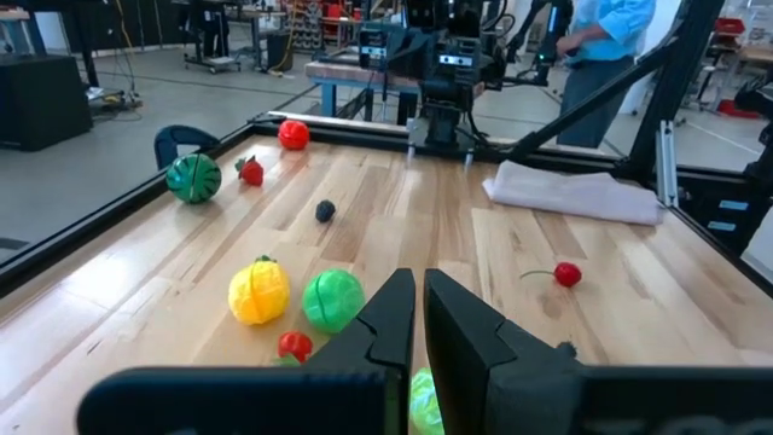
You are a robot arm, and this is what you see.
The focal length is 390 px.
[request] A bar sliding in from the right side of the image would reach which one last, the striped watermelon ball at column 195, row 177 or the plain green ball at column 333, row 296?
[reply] the striped watermelon ball
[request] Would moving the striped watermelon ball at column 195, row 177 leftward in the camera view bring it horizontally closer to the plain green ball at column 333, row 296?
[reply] no
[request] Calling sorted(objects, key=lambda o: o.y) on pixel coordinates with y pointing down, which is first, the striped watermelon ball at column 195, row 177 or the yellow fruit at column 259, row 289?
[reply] the striped watermelon ball
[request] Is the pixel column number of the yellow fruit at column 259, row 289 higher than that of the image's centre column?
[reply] no
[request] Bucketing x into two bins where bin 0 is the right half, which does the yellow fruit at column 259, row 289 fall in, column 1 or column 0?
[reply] column 1
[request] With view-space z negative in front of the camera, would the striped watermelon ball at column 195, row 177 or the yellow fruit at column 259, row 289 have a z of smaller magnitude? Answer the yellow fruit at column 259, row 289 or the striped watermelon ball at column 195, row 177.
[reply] the yellow fruit
